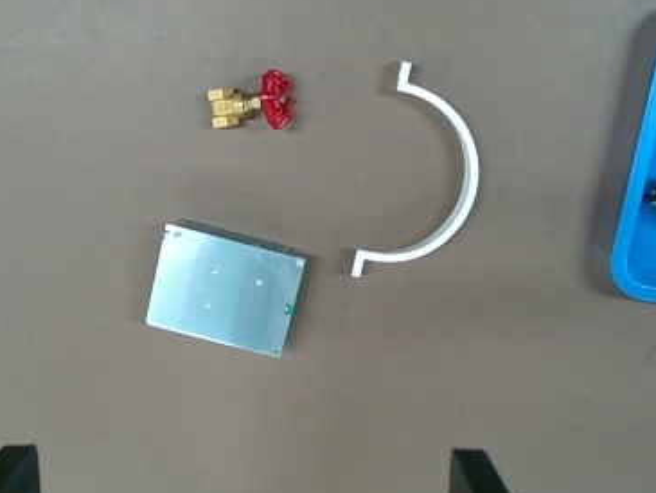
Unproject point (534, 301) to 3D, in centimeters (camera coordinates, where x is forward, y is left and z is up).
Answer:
(67.7, -19.6, -5.2)

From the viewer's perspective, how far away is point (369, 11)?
61.5 centimetres

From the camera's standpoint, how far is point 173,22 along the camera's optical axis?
24.26 inches

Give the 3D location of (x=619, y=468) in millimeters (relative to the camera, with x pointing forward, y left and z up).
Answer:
(716, -290, -221)

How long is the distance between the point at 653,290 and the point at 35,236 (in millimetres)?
579

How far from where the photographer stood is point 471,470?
0.14 meters

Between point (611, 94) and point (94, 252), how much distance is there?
1.651 feet

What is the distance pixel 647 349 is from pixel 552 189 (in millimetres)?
185

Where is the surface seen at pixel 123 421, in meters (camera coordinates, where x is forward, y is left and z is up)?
(0.705, 0.210, -0.179)

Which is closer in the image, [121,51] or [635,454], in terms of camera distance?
[121,51]

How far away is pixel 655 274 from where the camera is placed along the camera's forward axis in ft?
2.19

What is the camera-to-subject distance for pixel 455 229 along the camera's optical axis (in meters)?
0.63

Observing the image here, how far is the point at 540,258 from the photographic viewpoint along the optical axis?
66.7 cm

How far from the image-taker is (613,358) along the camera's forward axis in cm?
69.0

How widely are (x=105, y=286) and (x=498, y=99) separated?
1.351 ft

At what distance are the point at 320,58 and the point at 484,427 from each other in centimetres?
39.2

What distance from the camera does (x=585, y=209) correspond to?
0.66 m

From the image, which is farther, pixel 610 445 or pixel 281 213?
pixel 610 445

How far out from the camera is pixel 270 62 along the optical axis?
62.5 cm

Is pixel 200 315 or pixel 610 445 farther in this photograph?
pixel 610 445

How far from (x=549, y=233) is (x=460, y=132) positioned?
0.437 feet
